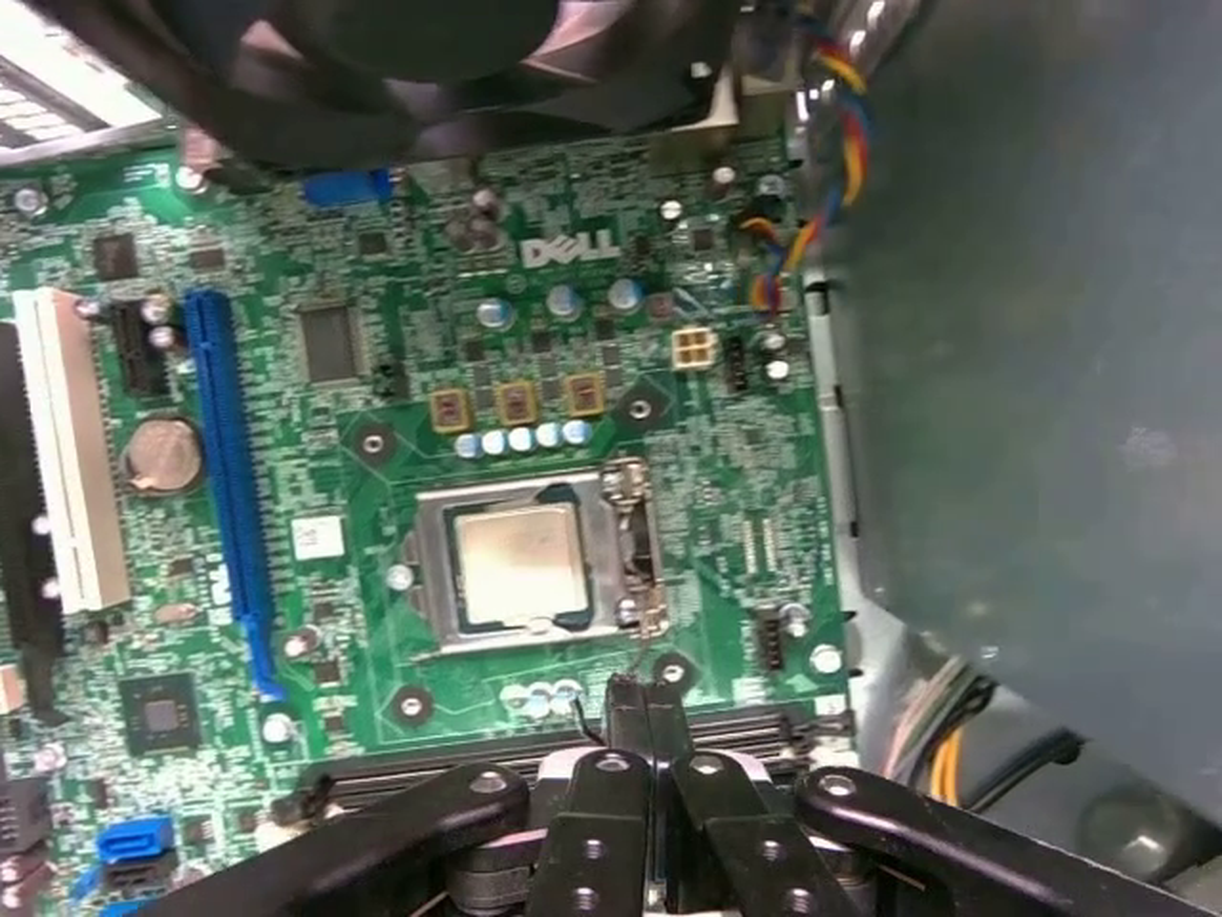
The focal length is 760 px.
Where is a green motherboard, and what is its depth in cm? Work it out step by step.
Position in the image: (520, 392)
Opposite edges: (120, 531), (821, 442)
Apparent span = √((821 − 120)² + (531 − 442)²) = 707 px
Real span ≈ 20.0 cm
Distance = focal length × real span / apparent span = 760 × 20.0 / 707 = 21.5 cm
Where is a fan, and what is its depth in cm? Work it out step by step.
Position in the image: (302, 85)
Opposite edges: (144, 85), (713, 85)
Apparent span = 713 − 144 = 569 px
Real span ≈ 9.6 cm
Distance = focal length × real span / apparent span = 760 × 9.6 / 569 = 12.8 cm
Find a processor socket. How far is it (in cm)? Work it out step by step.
Position in the image: (527, 562)
Opposite edges: (421, 572), (656, 544)
Apparent span = √((656 − 421)² + (572 − 544)²) = 237 px
Real span ≈ 6.6 cm
Distance = focal length × real span / apparent span = 760 × 6.6 / 237 = 21.2 cm
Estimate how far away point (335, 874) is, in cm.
8.5
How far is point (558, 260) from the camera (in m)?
0.209
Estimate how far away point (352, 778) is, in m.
0.211
